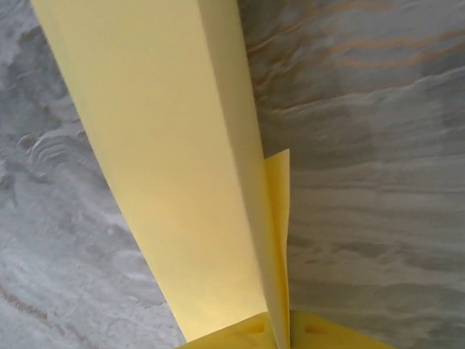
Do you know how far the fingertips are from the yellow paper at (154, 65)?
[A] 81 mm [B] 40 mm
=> A
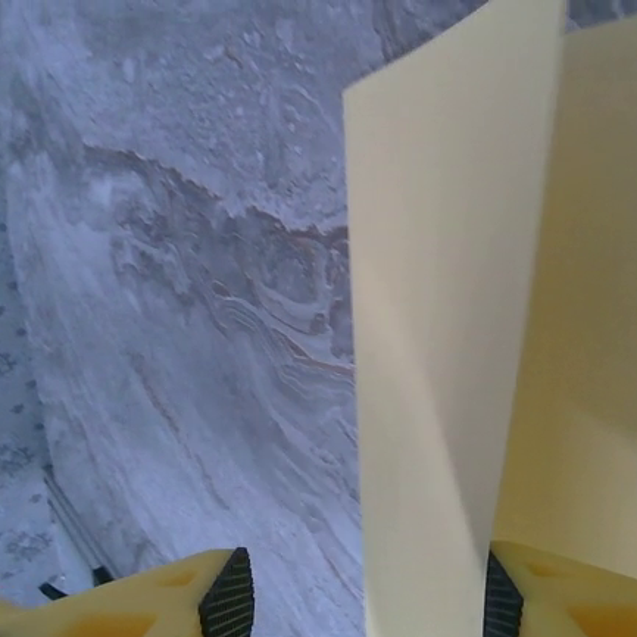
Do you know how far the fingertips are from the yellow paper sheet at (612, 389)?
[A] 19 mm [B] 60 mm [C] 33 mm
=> B
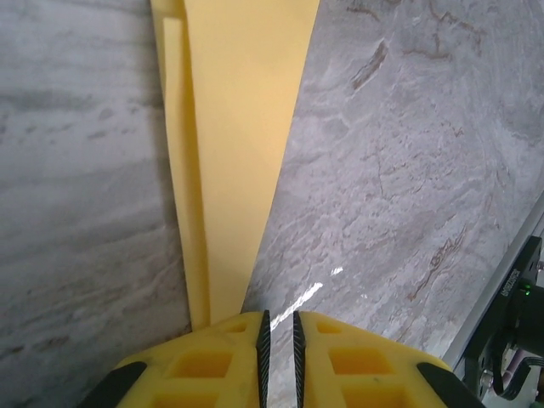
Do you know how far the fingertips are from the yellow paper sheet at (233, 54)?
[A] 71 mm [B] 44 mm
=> A
